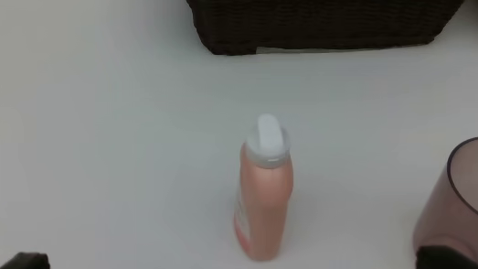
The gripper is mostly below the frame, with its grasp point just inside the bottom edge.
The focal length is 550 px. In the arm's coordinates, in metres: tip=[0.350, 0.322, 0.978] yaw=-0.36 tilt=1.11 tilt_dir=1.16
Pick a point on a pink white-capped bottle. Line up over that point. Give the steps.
Pink white-capped bottle: at (263, 202)
Spot straight below the gripper: below the picture
Offset right in the picture ≈ 0.045 m
Offset up in the picture ≈ 0.131 m
Picture right, in the arm's axes = (cos(yaw), sin(yaw)) = (cos(-0.36), sin(-0.36)) = (0.936, -0.352)
Picture up, in the arm's axes = (-sin(yaw), cos(yaw)) = (0.352, 0.936)
Move = offset right · picture right + offset up · picture up = 0.045 · (0.936, -0.352) + 0.131 · (0.352, 0.936) = (0.088, 0.107) m
Target = tip + move = (0.350, 0.322) + (0.088, 0.107) = (0.438, 0.429) m
Distance to move = √(0.088² + 0.107²) = 0.139 m
Already lined up (within 0.02 m)? 0.139 ≥ 0.02, so no
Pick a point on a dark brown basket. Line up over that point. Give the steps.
Dark brown basket: at (312, 8)
Spot straight below the gripper: below the picture
Offset right in the picture ≈ 0.101 m
Offset up in the picture ≈ 0.335 m
Picture right, in the arm's axes = (cos(yaw), sin(yaw)) = (cos(-0.36), sin(-0.36)) = (0.936, -0.352)
Picture up, in the arm's axes = (-sin(yaw), cos(yaw)) = (0.352, 0.936)
Move = offset right · picture right + offset up · picture up = 0.101 · (0.936, -0.352) + 0.335 · (0.352, 0.936) = (0.212, 0.278) m
Target = tip + move = (0.350, 0.322) + (0.212, 0.278) = (0.562, 0.600) m
Distance to move = √(0.212² + 0.278²) = 0.350 m
Already lined up (within 0.02 m)? 0.350 ≥ 0.02, so no
